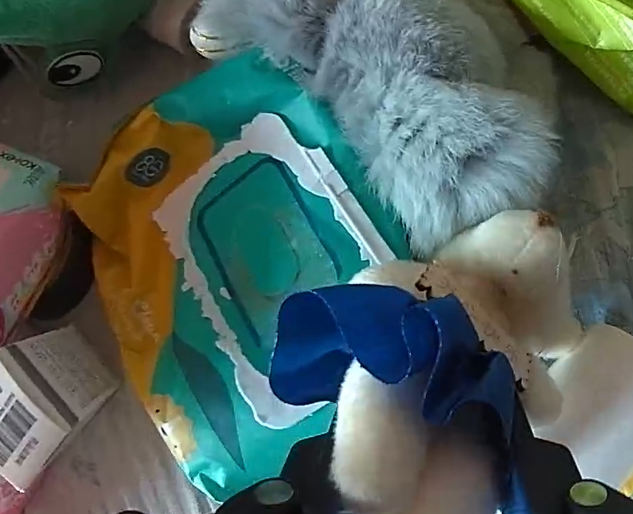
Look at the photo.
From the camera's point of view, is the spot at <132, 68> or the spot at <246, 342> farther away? spot at <132, 68>
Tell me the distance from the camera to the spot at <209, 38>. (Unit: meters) 0.143
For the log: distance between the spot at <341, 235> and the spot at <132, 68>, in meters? 0.144
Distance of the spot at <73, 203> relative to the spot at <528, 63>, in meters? 0.168
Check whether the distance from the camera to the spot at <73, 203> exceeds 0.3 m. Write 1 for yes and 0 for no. 0
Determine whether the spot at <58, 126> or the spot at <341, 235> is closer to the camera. spot at <341, 235>
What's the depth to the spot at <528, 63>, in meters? 0.158
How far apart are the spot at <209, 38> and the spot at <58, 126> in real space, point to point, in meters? 0.109
